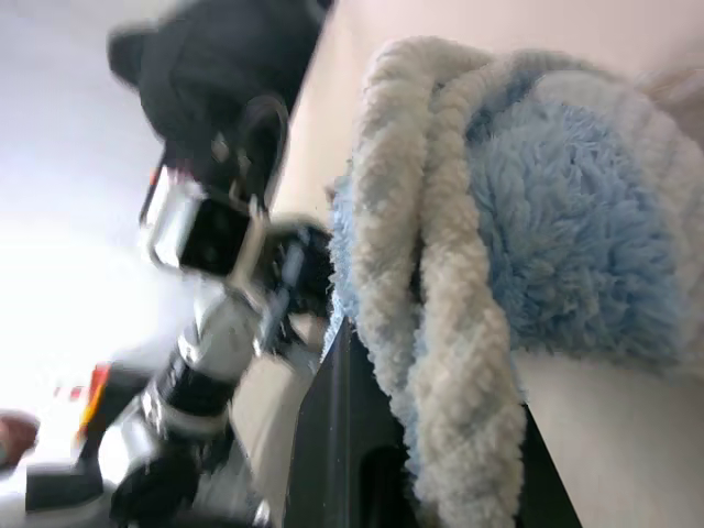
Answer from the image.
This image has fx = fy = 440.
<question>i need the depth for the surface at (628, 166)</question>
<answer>2.9 inches</answer>
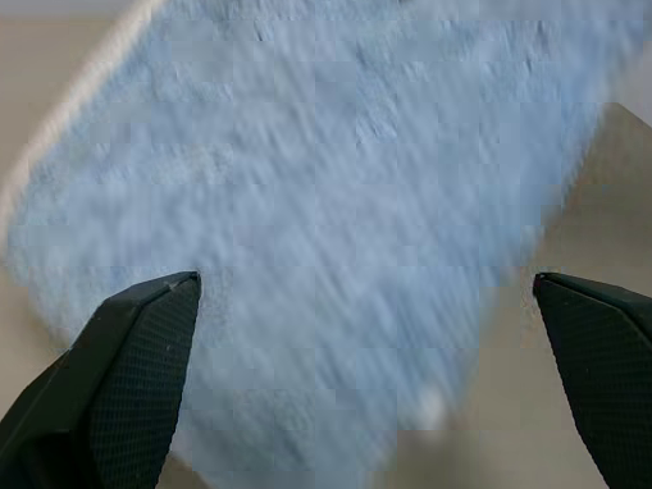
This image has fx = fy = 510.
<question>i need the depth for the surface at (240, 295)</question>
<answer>4.5 inches</answer>
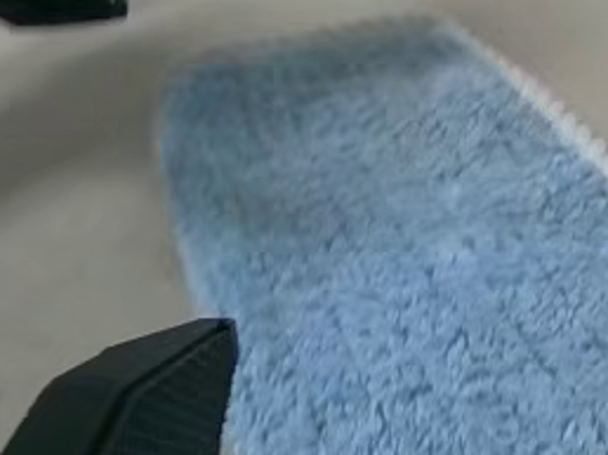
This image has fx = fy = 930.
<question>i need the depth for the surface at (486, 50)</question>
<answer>11.1 inches</answer>
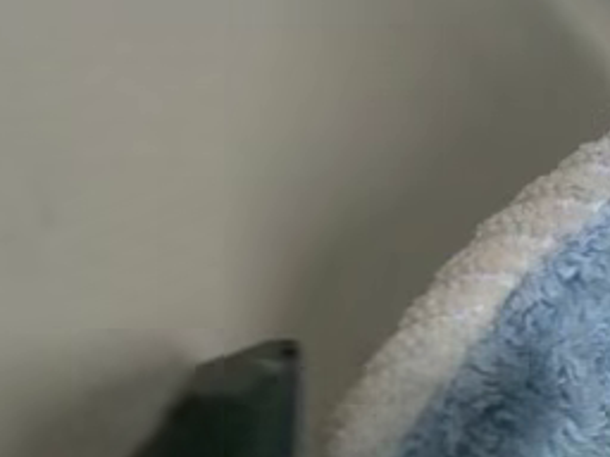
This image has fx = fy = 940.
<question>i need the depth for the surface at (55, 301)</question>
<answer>4.4 inches</answer>
